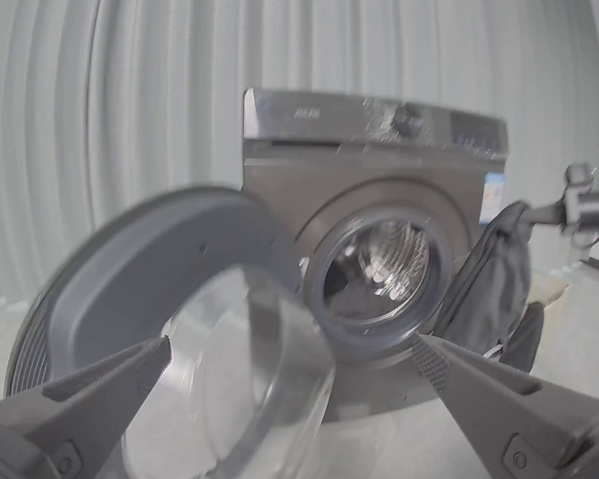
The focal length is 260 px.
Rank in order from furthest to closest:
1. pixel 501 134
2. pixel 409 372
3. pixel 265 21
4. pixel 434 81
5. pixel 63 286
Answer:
pixel 434 81
pixel 265 21
pixel 409 372
pixel 501 134
pixel 63 286

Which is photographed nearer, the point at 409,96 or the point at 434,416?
the point at 434,416

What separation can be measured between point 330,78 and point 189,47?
1.819 feet

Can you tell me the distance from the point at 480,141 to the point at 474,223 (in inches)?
7.32

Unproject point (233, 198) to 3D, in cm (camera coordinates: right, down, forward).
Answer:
(-6.4, -3.9, 24.4)

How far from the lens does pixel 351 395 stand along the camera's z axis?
64.7 cm

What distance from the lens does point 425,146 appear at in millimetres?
447

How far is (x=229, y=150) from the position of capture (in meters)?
0.905

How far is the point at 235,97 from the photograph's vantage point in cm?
83.9

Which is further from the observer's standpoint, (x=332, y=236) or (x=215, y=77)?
(x=215, y=77)

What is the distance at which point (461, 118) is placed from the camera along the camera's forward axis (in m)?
0.446

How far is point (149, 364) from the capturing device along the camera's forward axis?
0.083 meters

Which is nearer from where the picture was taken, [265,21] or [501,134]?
[501,134]

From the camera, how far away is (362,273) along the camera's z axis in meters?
0.868

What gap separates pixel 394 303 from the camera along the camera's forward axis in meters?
0.742

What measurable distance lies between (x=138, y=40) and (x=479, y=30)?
1.548 metres

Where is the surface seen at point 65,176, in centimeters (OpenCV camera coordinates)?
(-92.6, -22.8, 76.2)

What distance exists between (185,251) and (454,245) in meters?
0.573

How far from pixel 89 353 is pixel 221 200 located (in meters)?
0.163

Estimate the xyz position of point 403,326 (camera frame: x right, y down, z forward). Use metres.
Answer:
(0.259, 0.222, 0.610)

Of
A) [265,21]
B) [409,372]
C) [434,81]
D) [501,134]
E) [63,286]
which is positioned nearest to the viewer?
[63,286]

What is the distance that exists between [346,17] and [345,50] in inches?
5.91

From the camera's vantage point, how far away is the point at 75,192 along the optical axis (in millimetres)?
792
